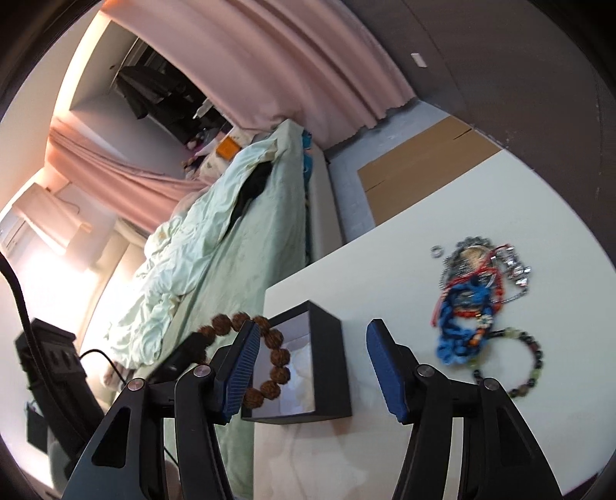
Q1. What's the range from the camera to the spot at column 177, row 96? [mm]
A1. 1607 millimetres.

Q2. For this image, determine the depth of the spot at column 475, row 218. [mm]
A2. 211 millimetres.

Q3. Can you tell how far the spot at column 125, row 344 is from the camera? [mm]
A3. 965 millimetres.

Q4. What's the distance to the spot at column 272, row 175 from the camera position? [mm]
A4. 783 millimetres.

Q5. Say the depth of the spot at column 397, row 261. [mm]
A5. 262 millimetres.

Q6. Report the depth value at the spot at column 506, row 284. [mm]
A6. 159 millimetres.

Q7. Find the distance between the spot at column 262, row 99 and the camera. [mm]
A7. 1219 millimetres.

